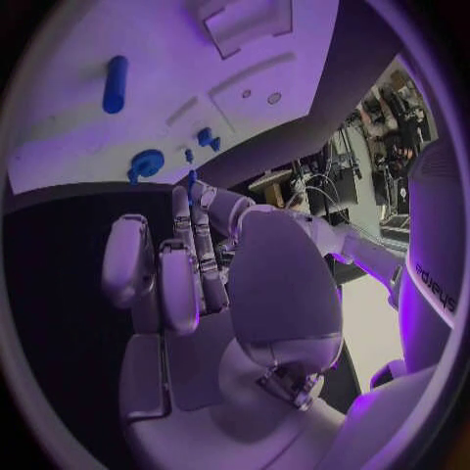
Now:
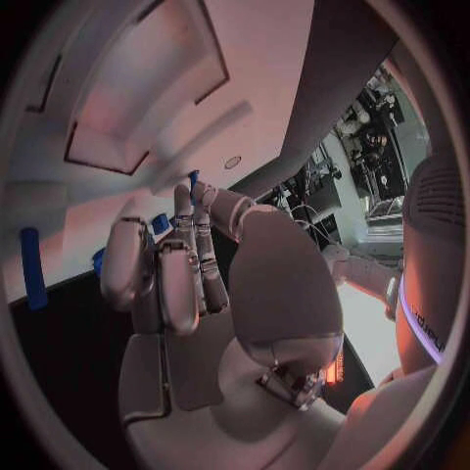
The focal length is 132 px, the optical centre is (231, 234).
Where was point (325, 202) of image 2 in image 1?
[343, 194]
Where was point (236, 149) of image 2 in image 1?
[279, 88]
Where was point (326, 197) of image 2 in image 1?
[344, 189]
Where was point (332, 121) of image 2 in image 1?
[355, 99]
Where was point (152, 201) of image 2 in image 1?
[208, 108]
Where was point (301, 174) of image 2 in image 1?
[323, 154]
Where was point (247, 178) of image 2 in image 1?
[278, 129]
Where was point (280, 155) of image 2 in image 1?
[309, 114]
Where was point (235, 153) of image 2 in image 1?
[278, 92]
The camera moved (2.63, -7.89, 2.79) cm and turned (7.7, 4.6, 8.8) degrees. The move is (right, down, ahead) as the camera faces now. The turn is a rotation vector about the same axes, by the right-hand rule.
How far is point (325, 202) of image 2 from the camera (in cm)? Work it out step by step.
Same point in image 1: (343, 194)
Lens distortion: too large to triangulate
Depth ≈ 124.3 cm
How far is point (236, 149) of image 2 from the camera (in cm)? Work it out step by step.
Same point in image 1: (279, 88)
Lens distortion: too large to triangulate
Depth ≈ 13.4 cm
